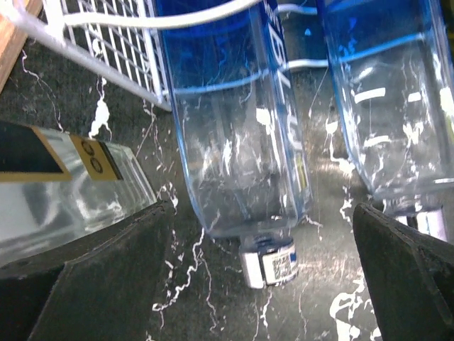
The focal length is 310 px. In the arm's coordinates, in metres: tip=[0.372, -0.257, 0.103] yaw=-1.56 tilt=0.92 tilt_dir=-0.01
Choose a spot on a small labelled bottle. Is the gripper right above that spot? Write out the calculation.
Small labelled bottle: pixel (60, 184)
Where the gripper would land: (261, 209)
Gap right in the image: about -0.090 m
Gap up in the image: about 0.013 m
Image right, in the arm's axes = (cos(yaw), sin(yaw)) = (cos(-1.56), sin(-1.56)) = (0.011, -1.000)
Image up, in the arm's axes = (-sin(yaw), cos(yaw)) = (1.000, 0.011)
Move = gap right * image right + gap up * image up = -0.090 * (0.011, -1.000) + 0.013 * (1.000, 0.011) = (0.012, 0.090) m
Target = tip + move = (0.372, -0.257) + (0.012, 0.090) = (0.384, -0.167) m
Length of the move = sqrt(0.012^2 + 0.090^2) = 0.091 m
Lined up (within 0.02 m)? 0.091 >= 0.02, so no
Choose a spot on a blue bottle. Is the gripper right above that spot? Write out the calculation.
Blue bottle: pixel (252, 150)
Where the gripper would land: (261, 209)
Gap right in the image: about -0.005 m
Gap up in the image: about 0.029 m
Image right, in the arm's axes = (cos(yaw), sin(yaw)) = (cos(-1.56), sin(-1.56)) = (0.011, -1.000)
Image up, in the arm's axes = (-sin(yaw), cos(yaw)) = (1.000, 0.011)
Move = gap right * image right + gap up * image up = -0.005 * (0.011, -1.000) + 0.029 * (1.000, 0.011) = (0.029, 0.005) m
Target = tip + move = (0.372, -0.257) + (0.029, 0.005) = (0.401, -0.252) m
Length of the move = sqrt(0.029^2 + 0.005^2) = 0.029 m
Lined up (within 0.02 m)? 0.029 >= 0.02, so no
